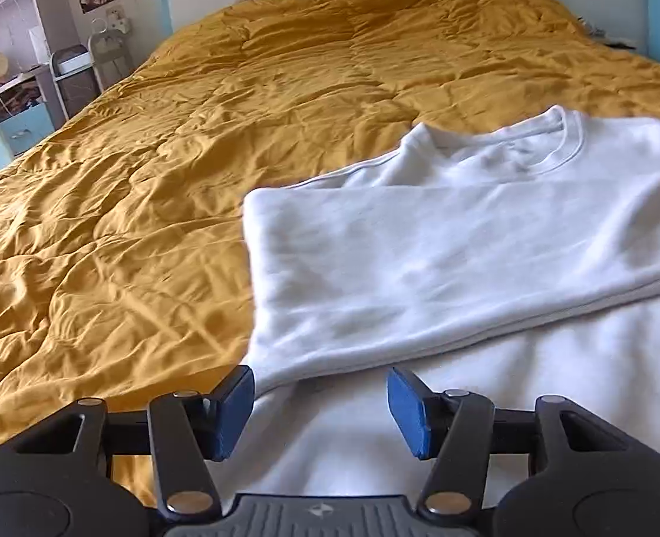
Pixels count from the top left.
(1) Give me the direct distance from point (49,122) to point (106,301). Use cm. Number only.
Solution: 168.9
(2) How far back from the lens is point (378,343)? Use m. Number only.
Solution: 0.187
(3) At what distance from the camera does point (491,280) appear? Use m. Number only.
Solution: 0.227
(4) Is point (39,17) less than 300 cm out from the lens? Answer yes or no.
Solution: yes
